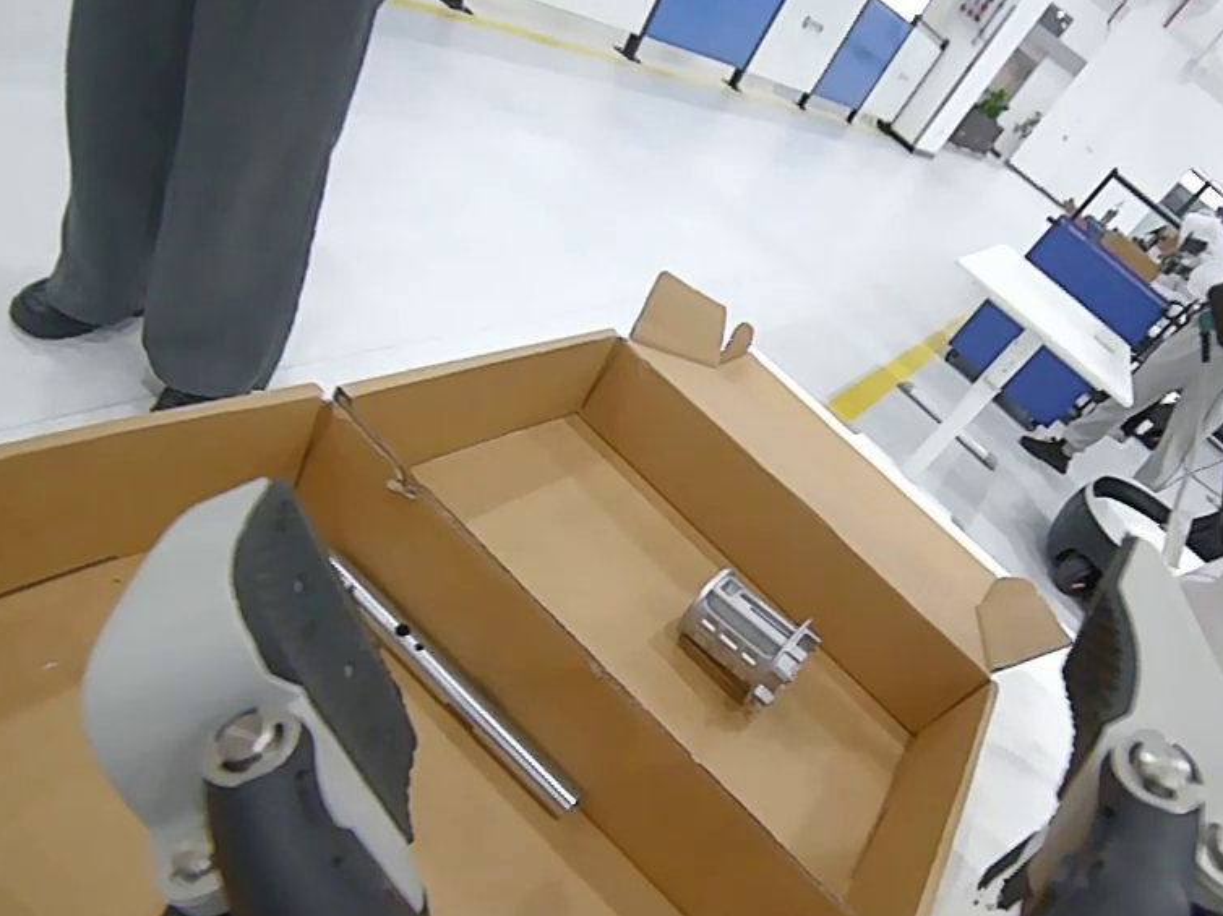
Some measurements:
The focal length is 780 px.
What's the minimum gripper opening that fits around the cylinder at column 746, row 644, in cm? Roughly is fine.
4 centimeters or so.
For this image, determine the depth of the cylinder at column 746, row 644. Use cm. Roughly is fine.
I'd say 40 centimeters.
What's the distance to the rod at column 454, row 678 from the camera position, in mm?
319 millimeters.
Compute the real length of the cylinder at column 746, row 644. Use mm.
My estimate is 66 millimeters.
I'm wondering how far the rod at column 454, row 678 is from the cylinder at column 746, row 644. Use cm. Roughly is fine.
15 centimeters
